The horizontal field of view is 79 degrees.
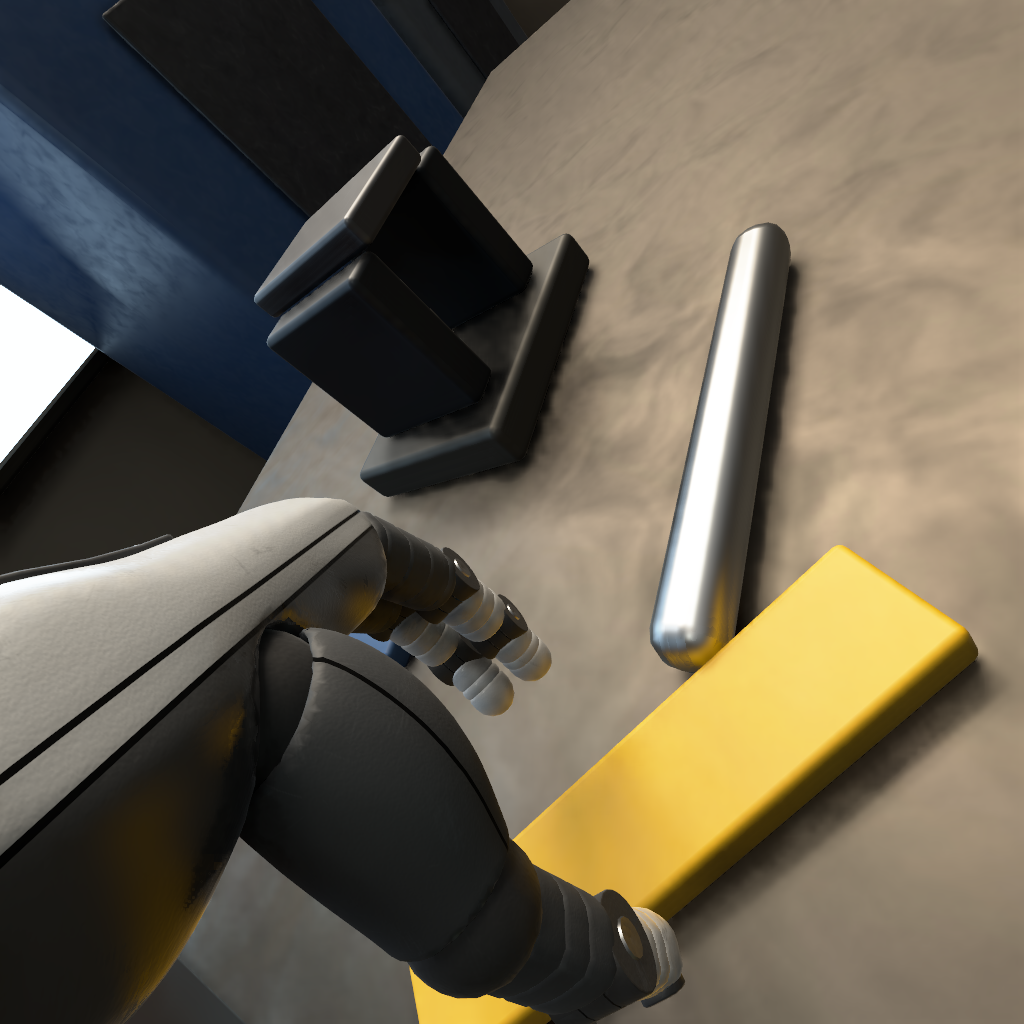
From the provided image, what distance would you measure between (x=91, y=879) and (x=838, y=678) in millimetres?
172

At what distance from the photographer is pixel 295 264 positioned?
347 mm

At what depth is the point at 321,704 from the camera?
0.079m

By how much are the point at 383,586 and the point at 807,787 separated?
0.128 meters

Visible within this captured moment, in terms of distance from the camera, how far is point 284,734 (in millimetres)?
77

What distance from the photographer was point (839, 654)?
0.173m

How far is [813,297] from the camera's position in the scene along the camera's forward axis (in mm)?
278

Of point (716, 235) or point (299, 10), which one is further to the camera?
point (299, 10)

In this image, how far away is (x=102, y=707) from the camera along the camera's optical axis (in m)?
0.057

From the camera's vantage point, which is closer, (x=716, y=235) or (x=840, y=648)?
(x=840, y=648)

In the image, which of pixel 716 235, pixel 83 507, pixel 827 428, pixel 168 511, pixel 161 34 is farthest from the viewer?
pixel 168 511

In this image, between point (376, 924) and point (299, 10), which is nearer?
point (376, 924)

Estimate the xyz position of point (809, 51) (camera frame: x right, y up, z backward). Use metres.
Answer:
(0.191, 0.296, -0.401)

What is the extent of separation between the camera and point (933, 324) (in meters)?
0.229

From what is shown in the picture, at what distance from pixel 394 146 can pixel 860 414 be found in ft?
0.908

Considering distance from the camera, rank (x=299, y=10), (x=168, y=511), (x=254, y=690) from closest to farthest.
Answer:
(x=254, y=690) < (x=299, y=10) < (x=168, y=511)

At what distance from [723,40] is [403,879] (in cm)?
62.9

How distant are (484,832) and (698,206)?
0.399m

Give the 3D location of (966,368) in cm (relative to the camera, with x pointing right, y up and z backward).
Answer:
(15.4, 4.9, -21.2)

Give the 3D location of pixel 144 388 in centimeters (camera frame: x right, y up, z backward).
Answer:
(-100.8, 33.9, -171.0)

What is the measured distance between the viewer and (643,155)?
48.5cm

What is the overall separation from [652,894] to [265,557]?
0.481 ft

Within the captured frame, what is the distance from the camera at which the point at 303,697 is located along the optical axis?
0.080 metres
